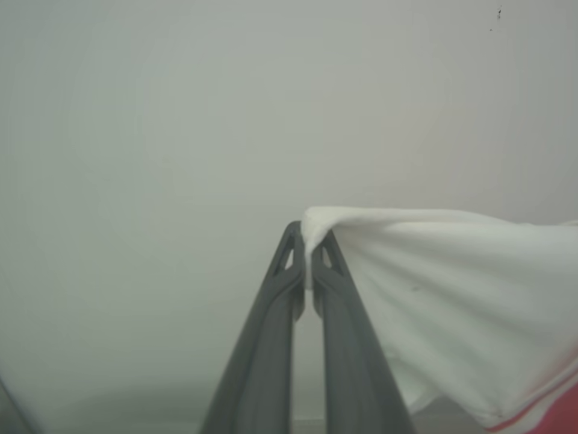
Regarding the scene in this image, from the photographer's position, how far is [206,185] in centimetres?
41.2

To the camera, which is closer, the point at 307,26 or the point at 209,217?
the point at 307,26

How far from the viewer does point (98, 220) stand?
0.445 m

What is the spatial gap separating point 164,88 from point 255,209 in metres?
0.189

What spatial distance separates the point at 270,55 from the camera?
1.150 feet

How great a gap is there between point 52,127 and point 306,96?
1.085 ft

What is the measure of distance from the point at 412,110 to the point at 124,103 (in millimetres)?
365

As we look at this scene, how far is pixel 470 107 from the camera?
356mm

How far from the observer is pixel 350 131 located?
1.233 feet

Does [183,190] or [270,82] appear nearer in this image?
[270,82]

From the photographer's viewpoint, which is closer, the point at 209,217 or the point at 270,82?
the point at 270,82

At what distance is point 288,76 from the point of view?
35.6 cm

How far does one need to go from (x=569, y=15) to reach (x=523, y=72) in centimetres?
8.6

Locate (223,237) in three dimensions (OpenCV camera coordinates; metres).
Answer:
(-0.095, 0.030, 0.441)

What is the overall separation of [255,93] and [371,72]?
14.6cm

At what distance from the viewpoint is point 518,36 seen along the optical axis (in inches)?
12.70

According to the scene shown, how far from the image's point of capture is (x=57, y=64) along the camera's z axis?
1.221 feet

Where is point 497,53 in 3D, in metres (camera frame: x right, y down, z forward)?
(0.259, -0.206, 0.331)

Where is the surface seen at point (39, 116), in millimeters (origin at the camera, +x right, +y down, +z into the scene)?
(-321, -129, 397)

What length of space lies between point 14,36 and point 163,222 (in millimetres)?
286

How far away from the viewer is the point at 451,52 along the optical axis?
33.6 cm
